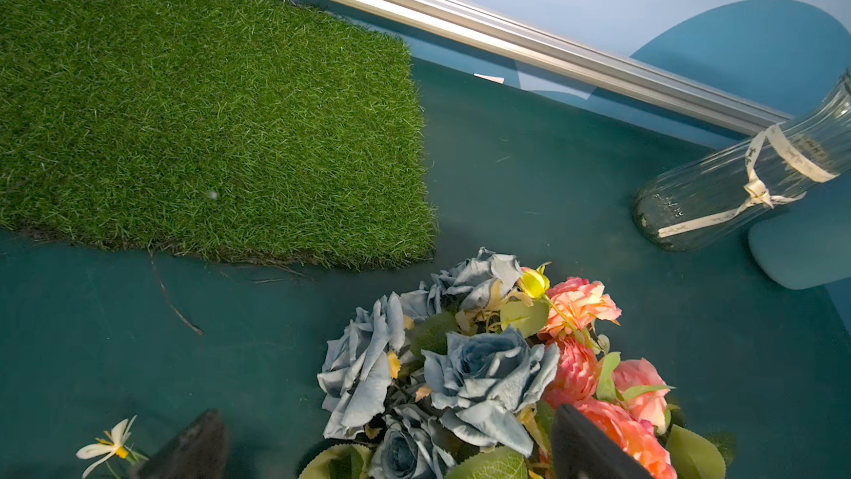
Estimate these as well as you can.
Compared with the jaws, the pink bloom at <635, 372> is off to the right.
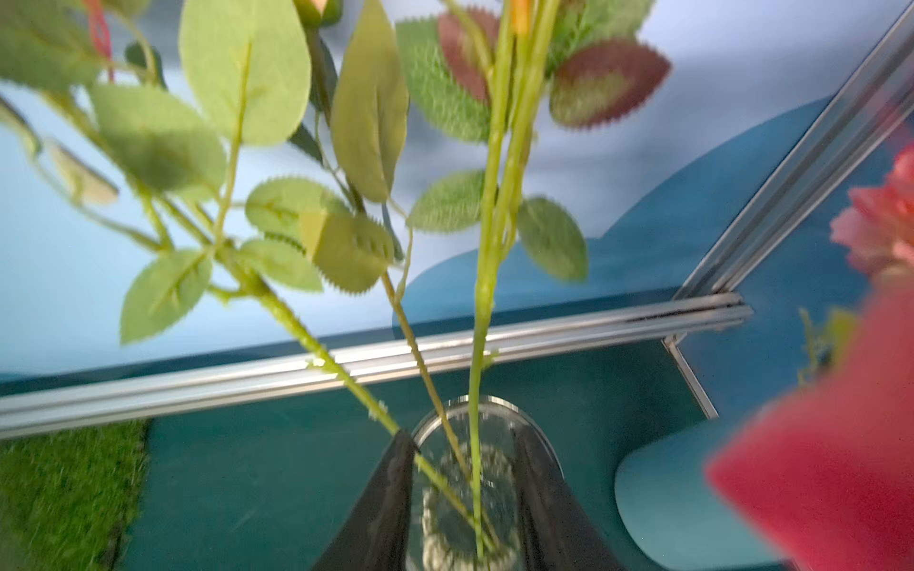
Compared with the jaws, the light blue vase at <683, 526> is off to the right.
